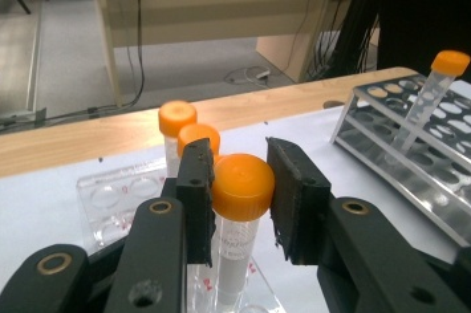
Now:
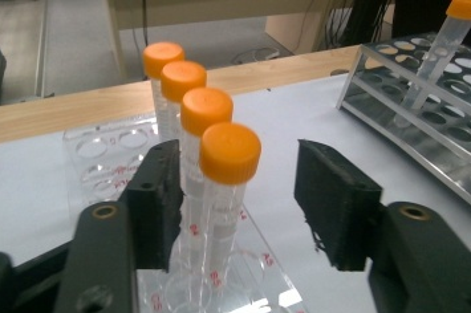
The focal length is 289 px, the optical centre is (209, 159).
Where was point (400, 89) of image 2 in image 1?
[389, 128]
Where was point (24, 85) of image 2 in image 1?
[15, 99]
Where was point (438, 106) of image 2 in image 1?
[425, 146]
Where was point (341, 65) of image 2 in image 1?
[333, 96]
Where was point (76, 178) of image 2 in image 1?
[91, 229]
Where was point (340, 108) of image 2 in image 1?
[333, 142]
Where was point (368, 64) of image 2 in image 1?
[359, 103]
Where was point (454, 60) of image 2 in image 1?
[439, 104]
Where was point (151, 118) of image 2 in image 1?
[161, 165]
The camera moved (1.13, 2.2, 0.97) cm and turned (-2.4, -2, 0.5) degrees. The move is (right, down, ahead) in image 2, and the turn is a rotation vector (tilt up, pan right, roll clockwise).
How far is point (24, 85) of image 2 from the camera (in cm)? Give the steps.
In image 1: (15, 99)
Lens distortion: small
With the camera's turn undone = (15, 99) rotated by (2.4, 2, -0.5) degrees = (27, 89)
Parallax in y = 89 − 85 = 4 px, too small to triangulate
Depth ≈ 157.1 cm
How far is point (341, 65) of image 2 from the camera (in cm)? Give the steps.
In image 1: (333, 96)
Lens distortion: small
With the camera's turn undone = (333, 96) rotated by (2.4, 2, -0.5) degrees = (346, 81)
Parallax in y = 81 − 65 = 16 px
Pixels from centre = 81 − 159 = -78 px
Depth = (focal length × move down − pixels from centre × move ahead) ÷ parallax = (289 × 2.2 − (-78) × 0.97) ÷ 16 = (635.8 − (-75.66)) ÷ 16 = 711.46 ÷ 16 = 44.5 cm
